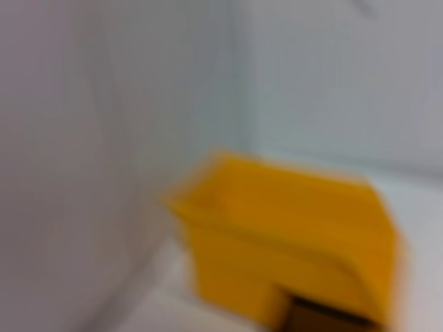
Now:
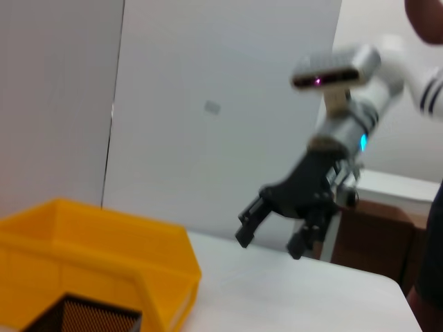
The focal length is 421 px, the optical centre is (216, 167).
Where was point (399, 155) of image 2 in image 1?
out of view
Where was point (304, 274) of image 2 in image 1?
out of view
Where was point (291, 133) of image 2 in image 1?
out of view
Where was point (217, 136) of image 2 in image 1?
[383, 55]
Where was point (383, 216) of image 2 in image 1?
out of view
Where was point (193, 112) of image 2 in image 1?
[351, 29]
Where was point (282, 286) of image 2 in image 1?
out of view
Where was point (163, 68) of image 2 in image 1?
out of view
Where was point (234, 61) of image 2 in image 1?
out of view
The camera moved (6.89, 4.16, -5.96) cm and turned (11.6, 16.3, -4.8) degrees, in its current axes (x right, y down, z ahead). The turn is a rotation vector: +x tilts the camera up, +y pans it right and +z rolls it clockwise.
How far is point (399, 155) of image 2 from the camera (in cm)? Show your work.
Match in image 1: out of view, so can't triangulate
Depth by eye ≈ 265.1 cm
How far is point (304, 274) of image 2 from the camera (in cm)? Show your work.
Match in image 1: out of view, so can't triangulate
Depth by eye ≈ 73.7 cm
